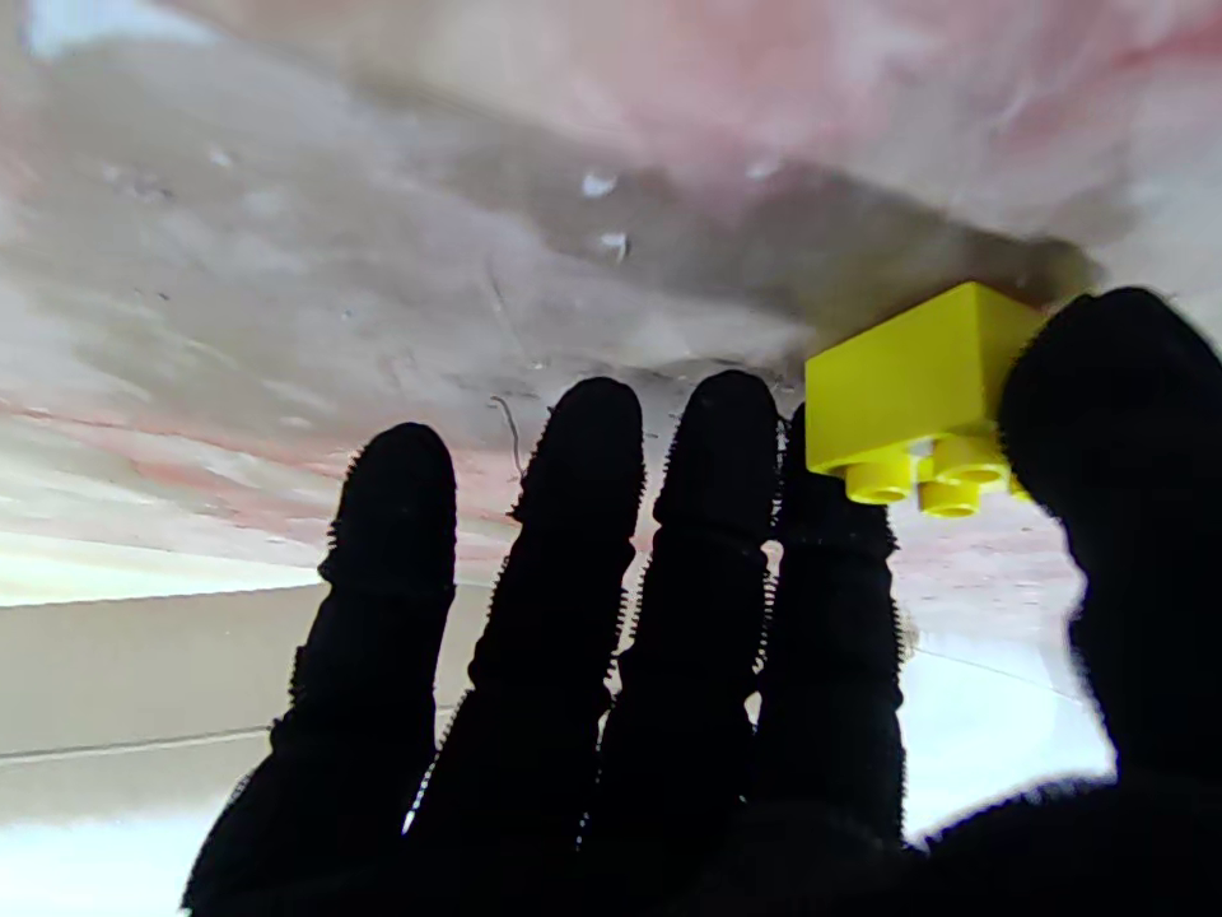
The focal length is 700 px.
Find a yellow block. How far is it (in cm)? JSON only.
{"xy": [903, 386], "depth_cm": 9.4}
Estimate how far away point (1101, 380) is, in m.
0.072
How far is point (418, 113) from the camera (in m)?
0.072
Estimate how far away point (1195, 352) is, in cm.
7.1
